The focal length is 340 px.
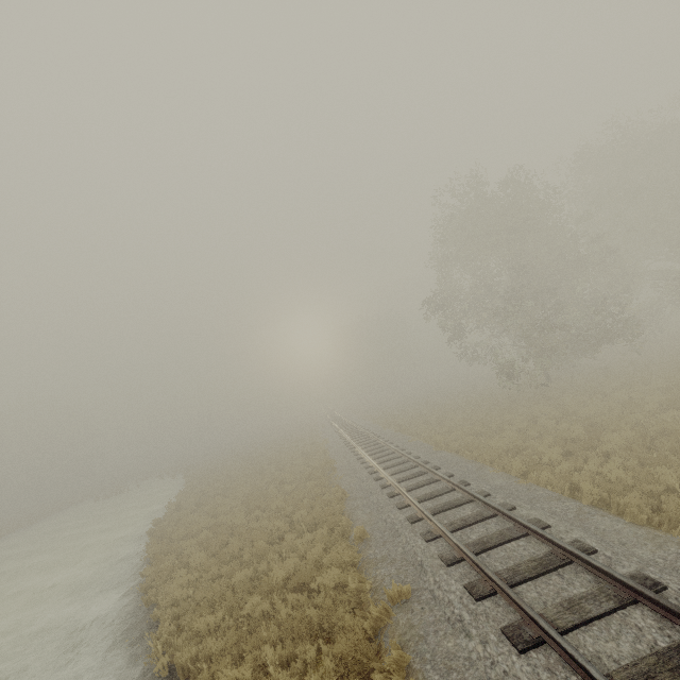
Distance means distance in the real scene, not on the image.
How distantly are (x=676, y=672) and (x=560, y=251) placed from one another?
28.1 metres

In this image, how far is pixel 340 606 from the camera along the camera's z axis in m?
7.27

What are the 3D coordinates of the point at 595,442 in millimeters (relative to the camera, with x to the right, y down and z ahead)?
(9183, 3685, 12219)

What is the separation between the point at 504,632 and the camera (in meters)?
5.07

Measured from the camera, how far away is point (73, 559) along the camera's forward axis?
65.0ft

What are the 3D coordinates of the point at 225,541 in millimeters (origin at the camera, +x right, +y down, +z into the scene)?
(-4401, 7759, 13102)

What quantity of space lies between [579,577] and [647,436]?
8.59 meters

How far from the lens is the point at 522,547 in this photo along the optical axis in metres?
7.05

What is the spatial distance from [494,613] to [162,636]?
315 inches

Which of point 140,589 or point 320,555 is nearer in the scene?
point 320,555

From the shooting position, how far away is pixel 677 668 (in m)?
3.91

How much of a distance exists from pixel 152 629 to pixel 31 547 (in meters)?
27.1

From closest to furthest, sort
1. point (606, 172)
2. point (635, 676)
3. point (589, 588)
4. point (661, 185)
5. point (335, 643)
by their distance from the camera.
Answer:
point (635, 676) → point (589, 588) → point (335, 643) → point (661, 185) → point (606, 172)

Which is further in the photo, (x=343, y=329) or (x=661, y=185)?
(x=343, y=329)

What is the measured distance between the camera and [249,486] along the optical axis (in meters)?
20.8

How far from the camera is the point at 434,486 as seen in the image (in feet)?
39.0

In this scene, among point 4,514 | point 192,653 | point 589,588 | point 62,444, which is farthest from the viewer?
point 62,444

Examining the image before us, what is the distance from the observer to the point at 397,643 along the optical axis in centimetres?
584

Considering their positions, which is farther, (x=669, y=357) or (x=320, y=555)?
(x=669, y=357)

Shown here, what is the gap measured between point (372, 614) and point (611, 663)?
372 centimetres
